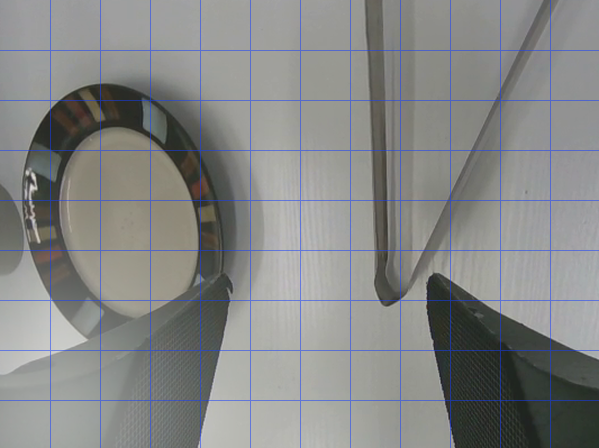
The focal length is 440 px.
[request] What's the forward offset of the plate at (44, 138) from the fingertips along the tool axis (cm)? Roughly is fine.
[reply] 21
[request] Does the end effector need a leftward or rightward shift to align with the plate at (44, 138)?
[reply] left
